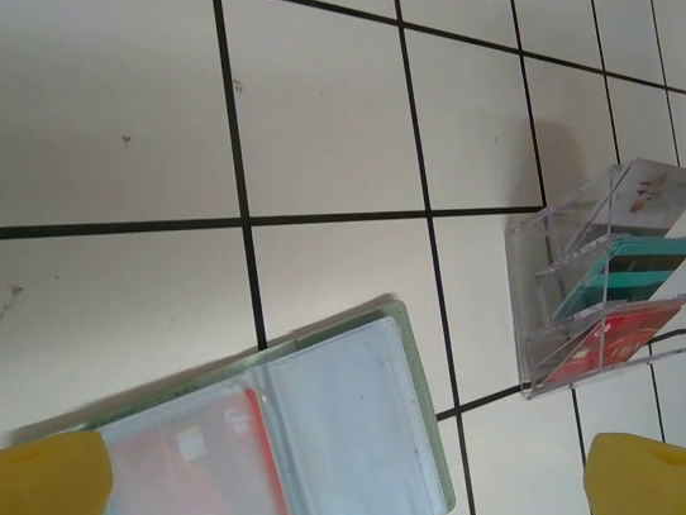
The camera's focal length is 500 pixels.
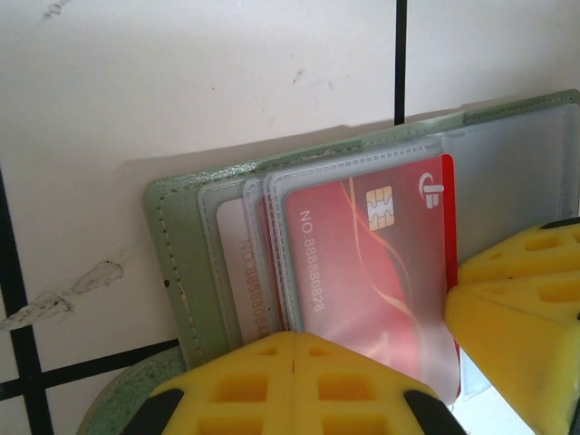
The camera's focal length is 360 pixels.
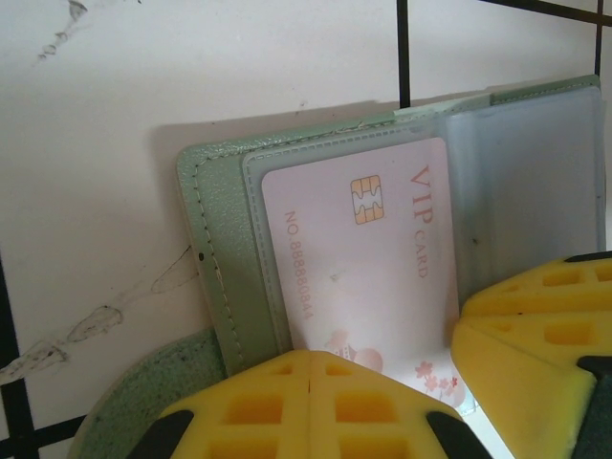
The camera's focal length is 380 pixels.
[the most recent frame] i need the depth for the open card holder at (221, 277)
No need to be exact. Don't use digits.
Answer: eight centimetres
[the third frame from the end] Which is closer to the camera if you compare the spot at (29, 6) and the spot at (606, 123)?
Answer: the spot at (29, 6)
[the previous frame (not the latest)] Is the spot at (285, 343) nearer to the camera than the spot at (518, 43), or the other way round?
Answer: the spot at (285, 343)
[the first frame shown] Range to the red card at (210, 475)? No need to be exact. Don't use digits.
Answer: seventeen centimetres
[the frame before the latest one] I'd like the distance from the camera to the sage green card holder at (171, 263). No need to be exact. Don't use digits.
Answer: eight centimetres
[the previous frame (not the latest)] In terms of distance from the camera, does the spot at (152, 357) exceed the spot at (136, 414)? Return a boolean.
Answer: true
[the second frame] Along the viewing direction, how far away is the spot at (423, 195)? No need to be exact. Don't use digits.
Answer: ten centimetres
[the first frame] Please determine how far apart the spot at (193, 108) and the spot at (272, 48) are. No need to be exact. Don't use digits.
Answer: five centimetres
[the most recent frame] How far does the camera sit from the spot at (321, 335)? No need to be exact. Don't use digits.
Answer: ten centimetres
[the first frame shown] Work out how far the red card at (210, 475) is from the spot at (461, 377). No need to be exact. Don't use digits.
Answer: thirteen centimetres
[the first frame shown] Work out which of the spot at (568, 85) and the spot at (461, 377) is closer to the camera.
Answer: the spot at (461, 377)
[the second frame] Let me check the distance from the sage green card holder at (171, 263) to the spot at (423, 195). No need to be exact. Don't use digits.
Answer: seven centimetres
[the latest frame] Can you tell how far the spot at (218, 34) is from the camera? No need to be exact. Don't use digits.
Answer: eight centimetres
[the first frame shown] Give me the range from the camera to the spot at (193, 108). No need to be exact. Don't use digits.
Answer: nineteen centimetres
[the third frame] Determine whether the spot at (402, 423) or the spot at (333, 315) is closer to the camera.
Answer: the spot at (402, 423)
